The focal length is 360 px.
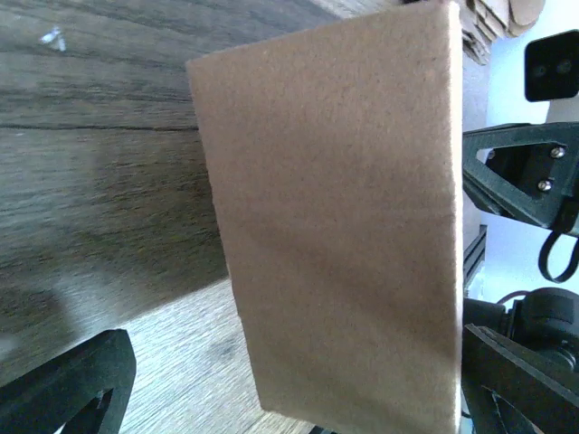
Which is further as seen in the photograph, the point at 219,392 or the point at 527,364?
the point at 219,392

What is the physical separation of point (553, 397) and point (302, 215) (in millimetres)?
57

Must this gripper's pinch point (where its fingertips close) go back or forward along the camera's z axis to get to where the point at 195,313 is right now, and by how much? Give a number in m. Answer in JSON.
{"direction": "forward", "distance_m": 0.040}

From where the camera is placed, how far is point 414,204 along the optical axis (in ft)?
0.23

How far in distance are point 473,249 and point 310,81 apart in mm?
609

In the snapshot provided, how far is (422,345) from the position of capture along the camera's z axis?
7.9 centimetres

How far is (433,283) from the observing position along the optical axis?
73mm

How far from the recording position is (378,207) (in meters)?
0.07

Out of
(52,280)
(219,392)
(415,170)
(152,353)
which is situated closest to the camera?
(415,170)

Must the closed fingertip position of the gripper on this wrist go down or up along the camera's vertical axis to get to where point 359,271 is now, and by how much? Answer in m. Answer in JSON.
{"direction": "up", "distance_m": 0.023}

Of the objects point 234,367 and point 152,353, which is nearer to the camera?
point 152,353

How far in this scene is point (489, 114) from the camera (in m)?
0.62

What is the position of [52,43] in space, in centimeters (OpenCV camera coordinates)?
(-6.2, -4.5, 9.0)

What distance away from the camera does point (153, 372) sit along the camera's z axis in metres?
0.12

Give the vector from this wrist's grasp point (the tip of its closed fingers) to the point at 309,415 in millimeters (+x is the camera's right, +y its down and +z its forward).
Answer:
(4, 21, 5)

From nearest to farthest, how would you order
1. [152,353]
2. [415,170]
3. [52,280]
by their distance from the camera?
[415,170] → [52,280] → [152,353]

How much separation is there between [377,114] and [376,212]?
2.0cm

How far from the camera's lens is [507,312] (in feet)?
1.30

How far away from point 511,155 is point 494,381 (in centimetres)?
20.0

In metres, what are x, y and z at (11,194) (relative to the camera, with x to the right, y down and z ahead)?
(-0.069, -0.006, 0.086)

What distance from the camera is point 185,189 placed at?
0.414 ft

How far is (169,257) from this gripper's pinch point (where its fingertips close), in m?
0.06

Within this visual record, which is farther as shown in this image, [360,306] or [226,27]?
[226,27]

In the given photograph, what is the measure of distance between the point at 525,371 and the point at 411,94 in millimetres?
58

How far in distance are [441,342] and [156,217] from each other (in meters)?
0.09

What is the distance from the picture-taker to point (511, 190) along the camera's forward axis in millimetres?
217

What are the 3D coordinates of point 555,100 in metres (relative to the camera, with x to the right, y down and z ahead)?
(0.181, -0.083, 0.243)
